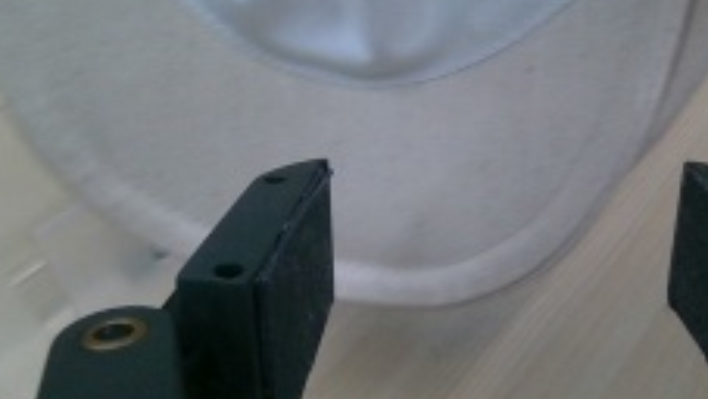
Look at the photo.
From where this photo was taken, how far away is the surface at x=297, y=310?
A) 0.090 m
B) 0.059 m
A) 0.090 m
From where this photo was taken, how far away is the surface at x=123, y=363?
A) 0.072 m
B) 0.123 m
A) 0.072 m
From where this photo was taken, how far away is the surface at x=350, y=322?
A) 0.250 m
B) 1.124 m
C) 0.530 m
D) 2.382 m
A) 0.250 m
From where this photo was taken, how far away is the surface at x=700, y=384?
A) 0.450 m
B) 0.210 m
B) 0.210 m
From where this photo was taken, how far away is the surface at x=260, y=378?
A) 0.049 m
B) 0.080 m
B) 0.080 m
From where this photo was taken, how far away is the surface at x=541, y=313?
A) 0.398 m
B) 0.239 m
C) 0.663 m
B) 0.239 m
